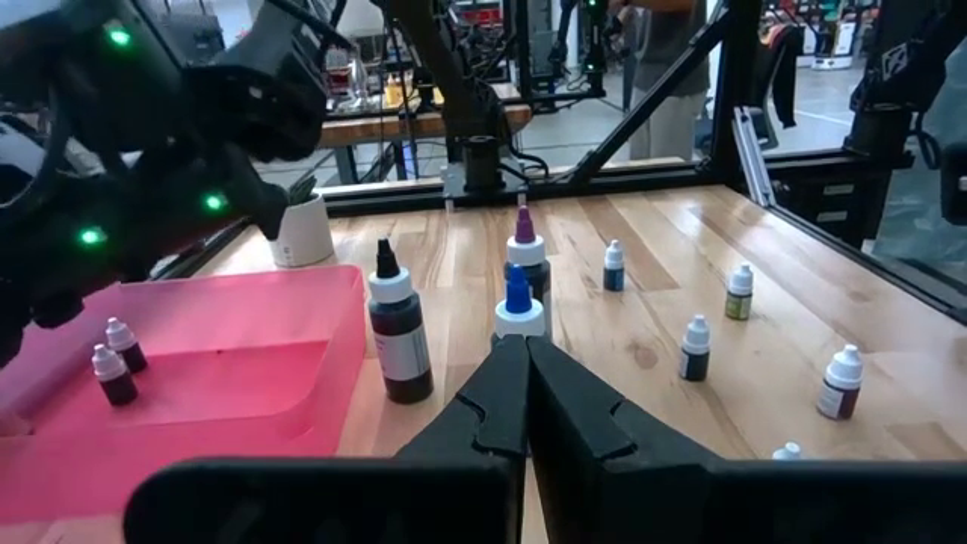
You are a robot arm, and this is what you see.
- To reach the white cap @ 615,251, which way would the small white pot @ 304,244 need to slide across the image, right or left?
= right
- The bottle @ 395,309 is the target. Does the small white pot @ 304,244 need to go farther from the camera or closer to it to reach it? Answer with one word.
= closer
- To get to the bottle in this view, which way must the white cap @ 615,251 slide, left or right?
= left
